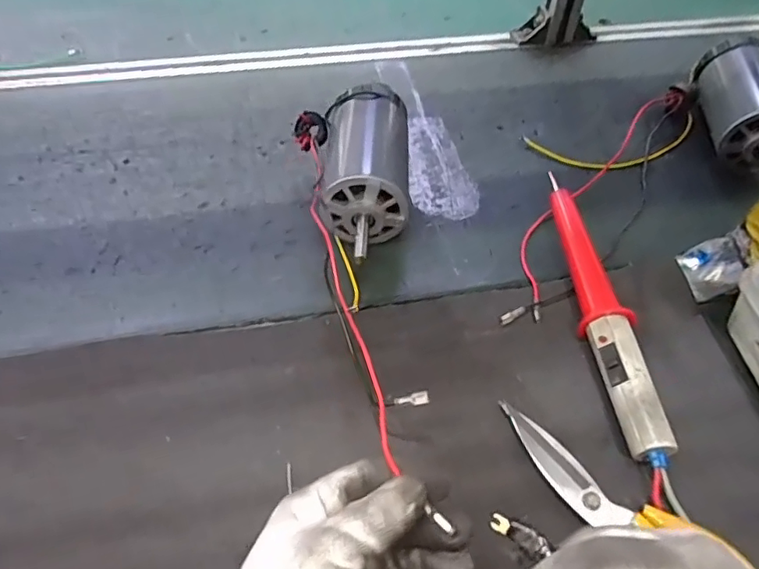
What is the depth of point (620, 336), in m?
0.440
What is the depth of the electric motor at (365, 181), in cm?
52.9
